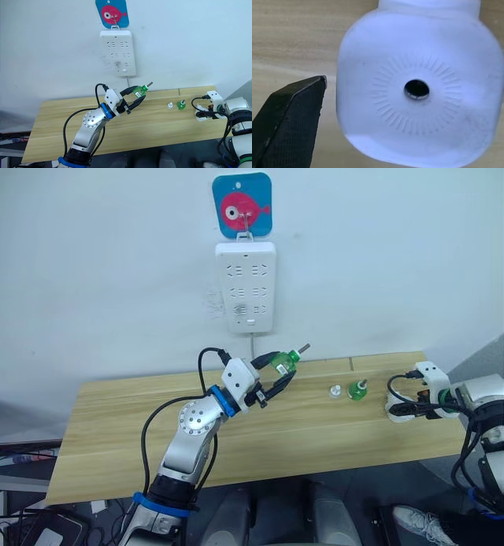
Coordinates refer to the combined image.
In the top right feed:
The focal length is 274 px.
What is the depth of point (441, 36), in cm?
8.3
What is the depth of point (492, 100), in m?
0.09
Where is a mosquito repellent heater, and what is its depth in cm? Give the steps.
Position in the image: (420, 90)
Edges: (354, 24), (501, 49)
Size in pixels = √((501 − 354)² + (49 − 24)²) = 149 px
True size ≈ 4.8 cm
Distance from the camera = focal length × true size ÷ size in pixels = 274 × 4.8 ÷ 149 = 8.8 cm
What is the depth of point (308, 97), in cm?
8.4
